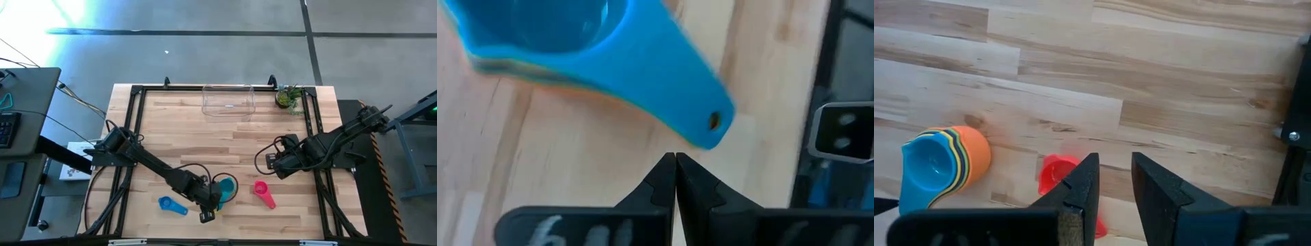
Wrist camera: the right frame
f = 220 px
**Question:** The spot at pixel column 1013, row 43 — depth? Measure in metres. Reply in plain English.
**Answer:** The spot at pixel column 1013, row 43 is at a depth of 0.290 m.

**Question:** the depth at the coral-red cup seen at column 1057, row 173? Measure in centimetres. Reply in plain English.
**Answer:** Measured from the camera, the coral-red cup seen at column 1057, row 173 is 29.8 cm away.

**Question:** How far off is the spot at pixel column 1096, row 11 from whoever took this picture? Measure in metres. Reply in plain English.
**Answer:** The spot at pixel column 1096, row 11 lies at roughly 0.271 m from the camera.

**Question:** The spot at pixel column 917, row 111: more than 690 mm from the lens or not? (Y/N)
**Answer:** N

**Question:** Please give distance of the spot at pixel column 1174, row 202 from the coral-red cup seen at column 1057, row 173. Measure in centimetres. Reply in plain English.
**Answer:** The direct distance between the spot at pixel column 1174, row 202 and the coral-red cup seen at column 1057, row 173 works out to 25.2 cm.

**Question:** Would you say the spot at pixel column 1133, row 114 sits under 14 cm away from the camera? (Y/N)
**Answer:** N

